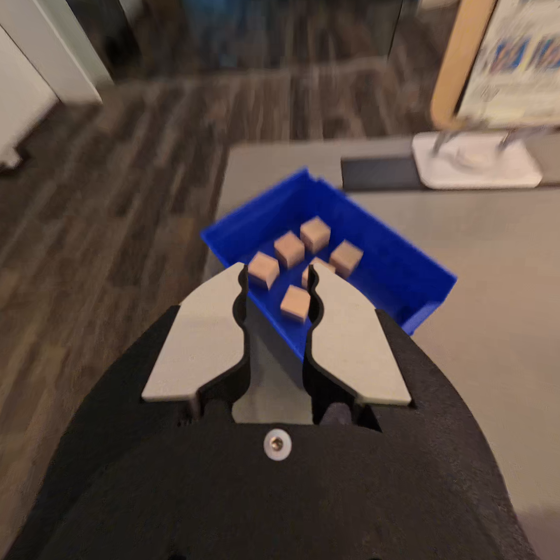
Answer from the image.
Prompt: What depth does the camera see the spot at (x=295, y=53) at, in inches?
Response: The spot at (x=295, y=53) sits about 96.1in away.

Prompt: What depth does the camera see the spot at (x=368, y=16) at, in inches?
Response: The spot at (x=368, y=16) sits about 107.3in away.

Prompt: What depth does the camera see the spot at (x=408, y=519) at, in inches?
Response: The spot at (x=408, y=519) sits about 1.6in away.

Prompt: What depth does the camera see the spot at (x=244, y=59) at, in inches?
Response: The spot at (x=244, y=59) sits about 97.7in away.

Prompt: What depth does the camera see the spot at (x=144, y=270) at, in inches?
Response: The spot at (x=144, y=270) sits about 51.9in away.

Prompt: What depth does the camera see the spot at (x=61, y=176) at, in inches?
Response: The spot at (x=61, y=176) sits about 70.2in away.

